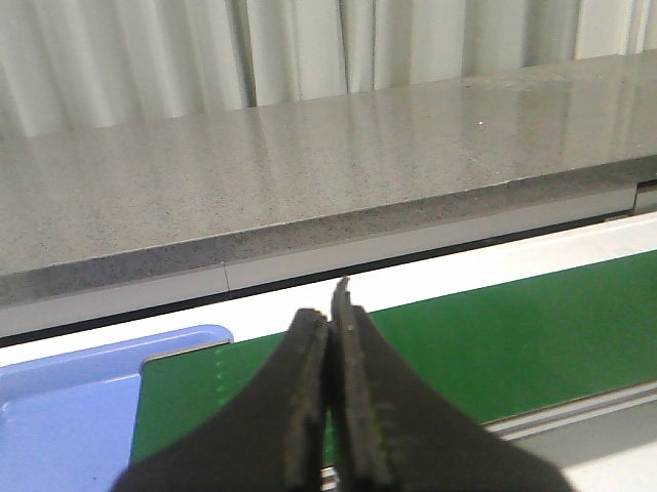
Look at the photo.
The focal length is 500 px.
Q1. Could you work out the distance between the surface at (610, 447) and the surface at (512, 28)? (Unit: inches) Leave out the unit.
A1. 42.9

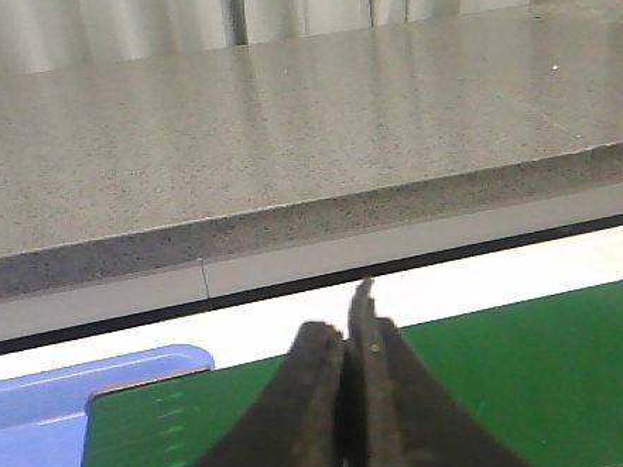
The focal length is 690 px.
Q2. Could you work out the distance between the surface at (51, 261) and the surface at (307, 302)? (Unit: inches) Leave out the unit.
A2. 8.7

